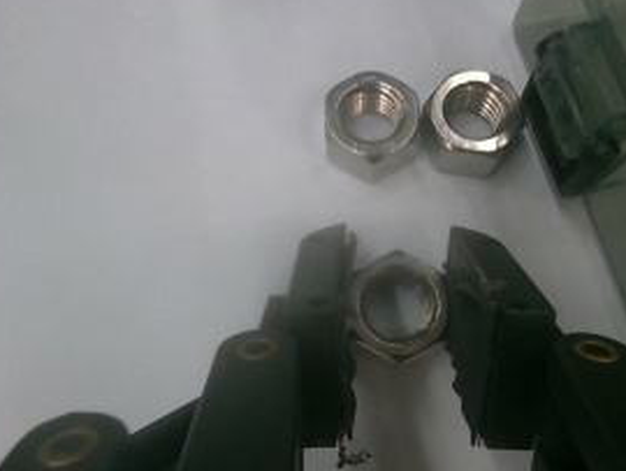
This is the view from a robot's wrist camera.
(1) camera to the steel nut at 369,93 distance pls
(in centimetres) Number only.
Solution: 11.5
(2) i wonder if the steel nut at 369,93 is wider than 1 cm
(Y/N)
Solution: Y
